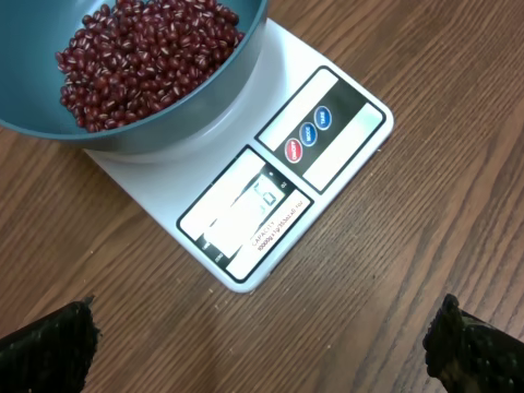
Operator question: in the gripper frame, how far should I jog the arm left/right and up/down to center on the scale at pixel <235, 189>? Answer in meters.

Move 0.020 m to the left and 0.020 m down.

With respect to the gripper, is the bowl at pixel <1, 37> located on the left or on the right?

Hmm, left.

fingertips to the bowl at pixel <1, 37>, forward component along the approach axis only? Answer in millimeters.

Roughly 146 mm.

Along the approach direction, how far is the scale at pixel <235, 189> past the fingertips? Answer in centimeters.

Around 13.0 cm to go.

